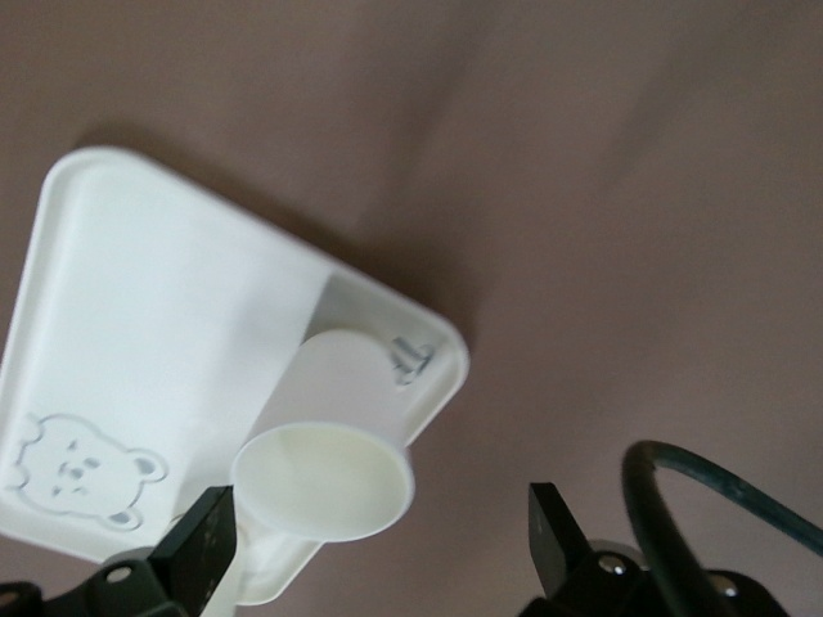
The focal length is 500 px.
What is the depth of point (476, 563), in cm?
38.0
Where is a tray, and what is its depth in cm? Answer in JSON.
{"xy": [167, 307], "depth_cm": 26.1}
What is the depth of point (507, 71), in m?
0.203
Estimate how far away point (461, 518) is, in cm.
35.2
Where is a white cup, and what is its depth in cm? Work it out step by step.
Pixel: (324, 476)
Edge pixels: (302, 346), (332, 542)
Size in the image = sqrt((332 - 302)^2 + (542 - 346)^2) = 198 px
Actual size: about 9.3 cm
Depth = focal length * actual size / size in the image = 500 * 9.3 / 198 = 23.5 cm
